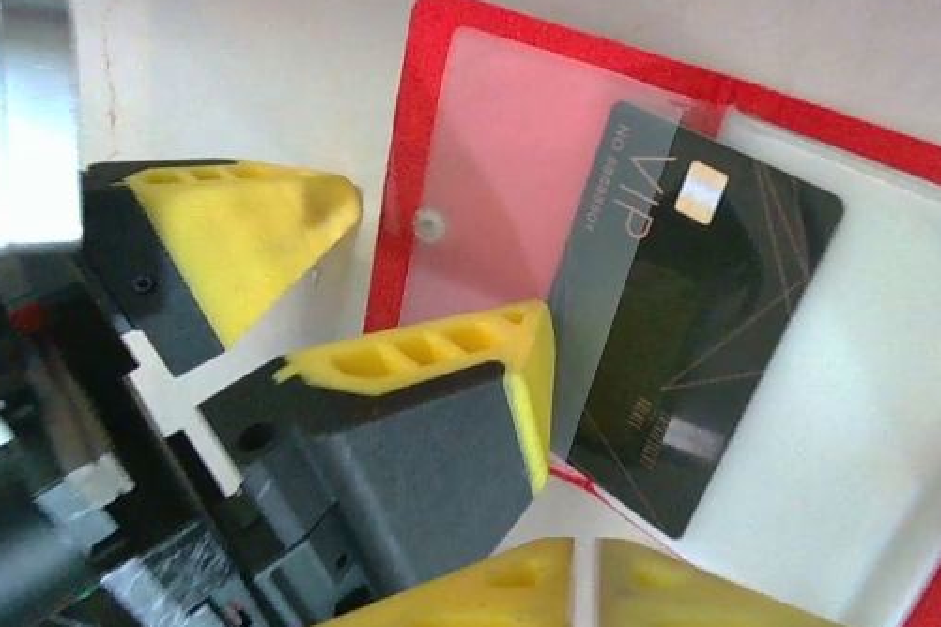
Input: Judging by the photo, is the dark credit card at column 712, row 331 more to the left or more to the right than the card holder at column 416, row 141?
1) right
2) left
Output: 1)
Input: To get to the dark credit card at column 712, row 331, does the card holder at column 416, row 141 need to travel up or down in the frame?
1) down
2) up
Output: 1)
